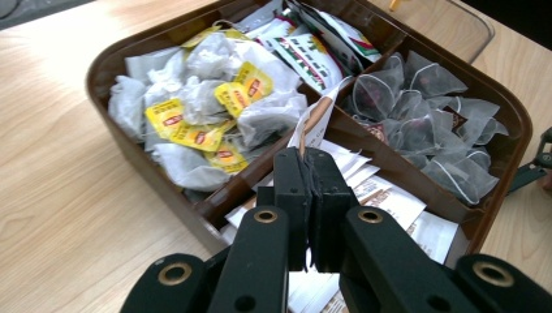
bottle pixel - Not visible.
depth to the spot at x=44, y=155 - 20.9 centimeters.
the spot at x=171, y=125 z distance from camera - 19.7 centimeters.
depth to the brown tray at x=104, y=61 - 18.8 centimeters.
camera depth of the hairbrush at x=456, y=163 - Not visible.
